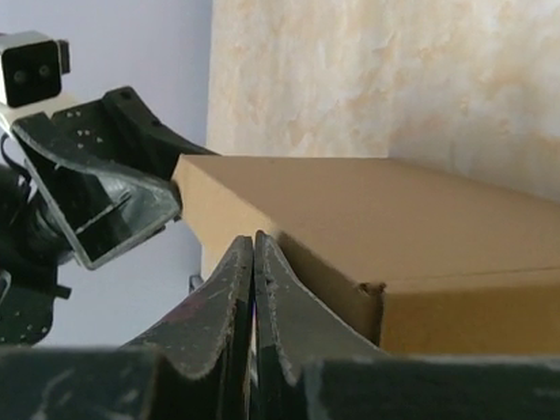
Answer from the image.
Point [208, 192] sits 22 cm from the camera.
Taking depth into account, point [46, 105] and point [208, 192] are 19 cm apart.
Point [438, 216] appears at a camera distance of 17 cm.
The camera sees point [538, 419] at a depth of 3 cm.
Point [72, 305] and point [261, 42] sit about 51 cm from each other.
